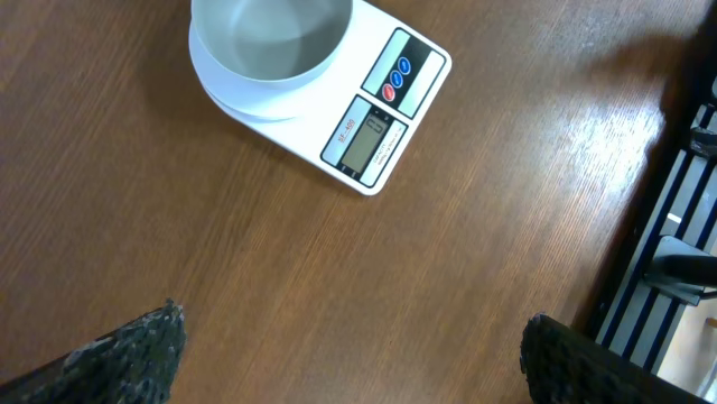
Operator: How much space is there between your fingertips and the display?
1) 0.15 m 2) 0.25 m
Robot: 2
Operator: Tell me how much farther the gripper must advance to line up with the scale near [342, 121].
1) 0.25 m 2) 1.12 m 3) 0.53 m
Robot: 1
